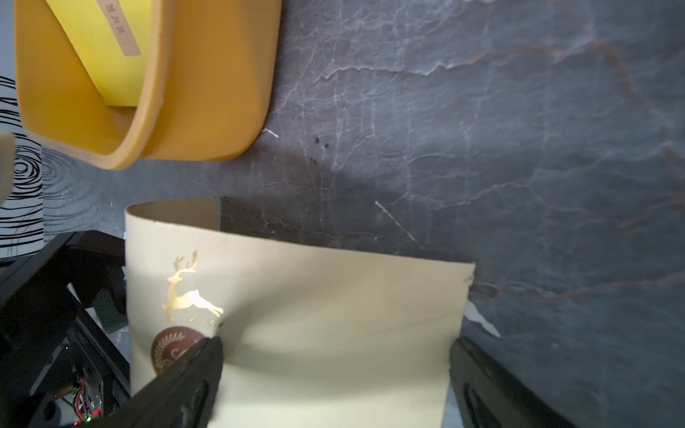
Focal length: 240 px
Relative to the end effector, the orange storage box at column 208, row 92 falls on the left.
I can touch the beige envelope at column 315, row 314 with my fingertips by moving 0.008 metres left, 0.016 metres up and 0.002 metres forward.
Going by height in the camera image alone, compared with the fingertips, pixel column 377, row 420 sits lower.
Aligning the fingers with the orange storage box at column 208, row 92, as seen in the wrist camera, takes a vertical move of 0.085 metres up.
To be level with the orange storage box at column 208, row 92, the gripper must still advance 0.056 metres.
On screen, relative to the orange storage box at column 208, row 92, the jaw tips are lower.
